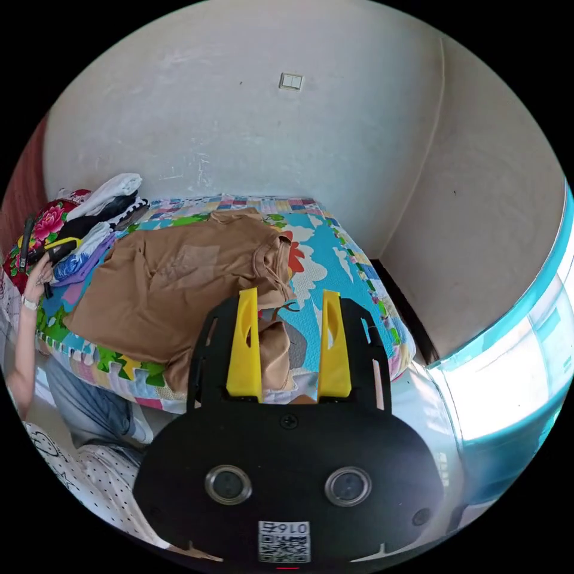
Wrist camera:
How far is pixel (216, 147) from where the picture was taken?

71.3 centimetres or so.

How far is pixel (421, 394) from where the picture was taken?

90.5 centimetres or so.

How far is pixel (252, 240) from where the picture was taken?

57.7 centimetres or so.

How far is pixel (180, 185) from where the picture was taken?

82.5 centimetres or so.

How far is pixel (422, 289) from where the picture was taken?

117.8 centimetres or so.

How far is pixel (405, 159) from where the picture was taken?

87.9 centimetres or so.

